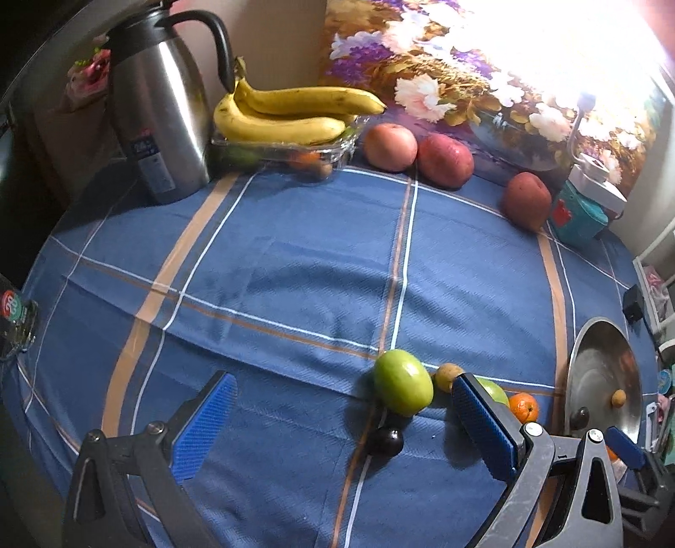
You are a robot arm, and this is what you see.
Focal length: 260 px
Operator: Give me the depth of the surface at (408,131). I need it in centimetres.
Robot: I'd say 28 centimetres.
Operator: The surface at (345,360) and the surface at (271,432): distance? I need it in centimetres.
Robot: About 8 centimetres, straight-line.
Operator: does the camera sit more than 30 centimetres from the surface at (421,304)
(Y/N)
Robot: N
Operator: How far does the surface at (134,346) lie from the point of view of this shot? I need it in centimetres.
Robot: Maybe 18 centimetres.
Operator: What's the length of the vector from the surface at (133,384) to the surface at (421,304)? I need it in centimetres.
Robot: approx 27 centimetres
